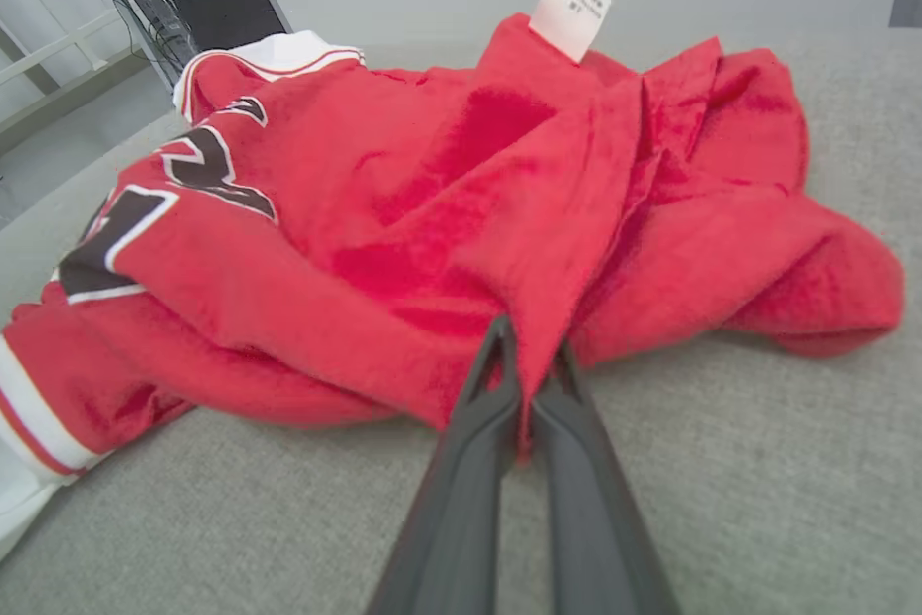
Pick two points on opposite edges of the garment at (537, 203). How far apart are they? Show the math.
Actual span ≈ 22.2 cm
Edge pixels: (53, 277), (806, 163)
Span in pixels = sqrt((806 - 53)^2 + (277 - 163)^2) = 762 px
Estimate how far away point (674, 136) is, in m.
0.168
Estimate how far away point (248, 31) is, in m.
1.809
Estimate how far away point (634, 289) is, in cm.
11.1
